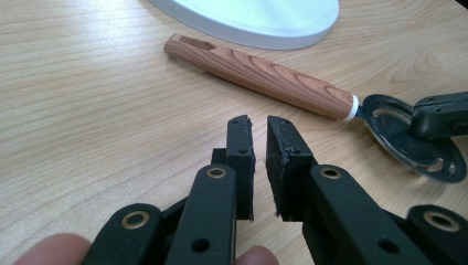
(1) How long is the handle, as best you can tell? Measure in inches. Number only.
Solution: 4.8
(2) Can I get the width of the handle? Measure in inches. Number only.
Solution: 0.7
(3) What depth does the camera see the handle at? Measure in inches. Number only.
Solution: 5.6
